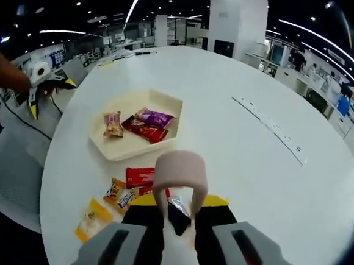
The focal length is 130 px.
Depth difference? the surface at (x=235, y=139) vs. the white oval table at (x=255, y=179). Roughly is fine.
7 cm farther.
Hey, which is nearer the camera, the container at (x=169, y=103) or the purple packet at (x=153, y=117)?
The closer one is the purple packet.
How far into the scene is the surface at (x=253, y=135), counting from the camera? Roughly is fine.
Somewhere near 26 cm.
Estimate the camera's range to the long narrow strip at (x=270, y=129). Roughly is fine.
Around 27 cm.
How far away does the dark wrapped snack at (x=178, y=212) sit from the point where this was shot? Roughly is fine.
15 cm from the camera.
